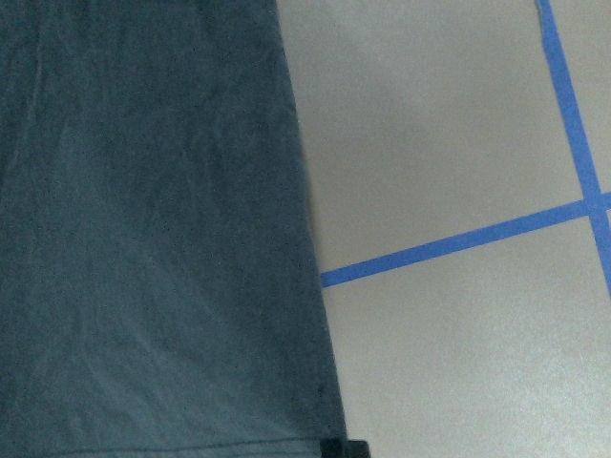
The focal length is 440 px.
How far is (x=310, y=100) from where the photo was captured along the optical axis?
28.1 cm

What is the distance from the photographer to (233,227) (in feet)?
0.889

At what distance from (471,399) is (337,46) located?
0.238 m

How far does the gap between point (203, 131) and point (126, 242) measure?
8.8 cm

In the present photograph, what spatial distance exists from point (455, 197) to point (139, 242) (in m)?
0.202

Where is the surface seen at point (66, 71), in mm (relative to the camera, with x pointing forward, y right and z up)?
(294, -161, 105)

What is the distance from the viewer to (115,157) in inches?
11.34

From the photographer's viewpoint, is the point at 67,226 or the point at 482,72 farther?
the point at 67,226

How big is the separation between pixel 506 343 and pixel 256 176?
7.33 inches

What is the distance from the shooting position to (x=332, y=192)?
0.930ft

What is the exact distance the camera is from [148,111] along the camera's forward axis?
285 mm

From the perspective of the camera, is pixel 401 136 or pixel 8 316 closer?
pixel 401 136

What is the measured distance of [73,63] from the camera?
0.293 m

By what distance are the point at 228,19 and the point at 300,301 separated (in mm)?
181

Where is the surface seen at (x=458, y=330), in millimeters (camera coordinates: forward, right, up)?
(278, 96, -65)

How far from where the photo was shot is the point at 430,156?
10.75 inches

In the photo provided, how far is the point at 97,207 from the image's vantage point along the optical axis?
0.950 feet

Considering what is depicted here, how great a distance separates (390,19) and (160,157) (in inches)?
6.59

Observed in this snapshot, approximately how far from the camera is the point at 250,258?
0.268 m

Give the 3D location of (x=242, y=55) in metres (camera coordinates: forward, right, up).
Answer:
(0.274, -0.040, 0.107)

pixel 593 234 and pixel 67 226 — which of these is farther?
pixel 67 226
